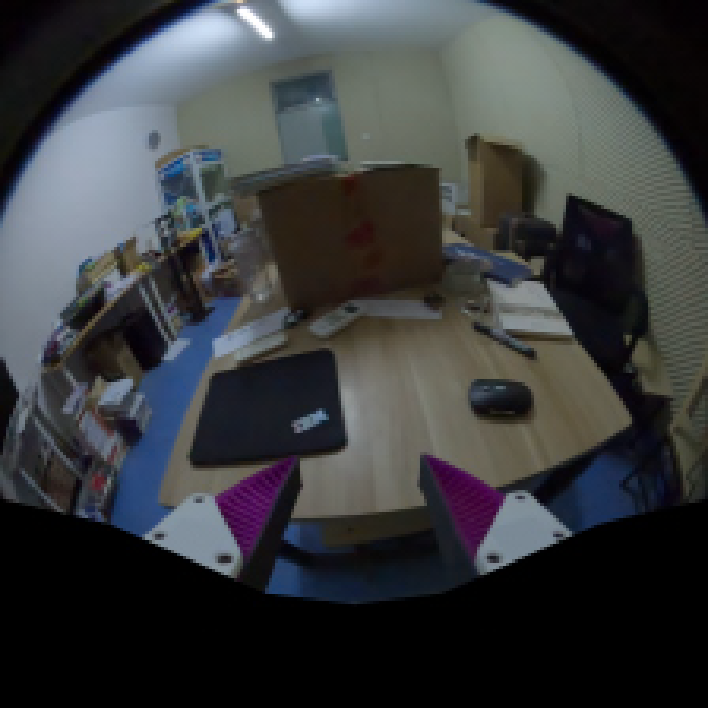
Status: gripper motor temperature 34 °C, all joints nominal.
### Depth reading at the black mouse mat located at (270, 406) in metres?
0.430 m

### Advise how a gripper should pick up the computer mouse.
Grip it gently by its sides.

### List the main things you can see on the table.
Mouse pad, computer mouse, pen, papers, cardboard box

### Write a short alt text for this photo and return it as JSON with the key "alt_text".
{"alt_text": "Fisheye view of a cluttered office with a wooden table holding a black mouse pad, a computer mouse and a cardboard box, with two gripper fingers in front."}

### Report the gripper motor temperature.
34 °C

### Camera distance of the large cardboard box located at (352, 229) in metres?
0.564 m

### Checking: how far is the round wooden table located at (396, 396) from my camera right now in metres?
0.415 m

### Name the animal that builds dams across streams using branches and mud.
The beaver

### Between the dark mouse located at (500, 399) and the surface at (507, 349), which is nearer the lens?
the dark mouse located at (500, 399)

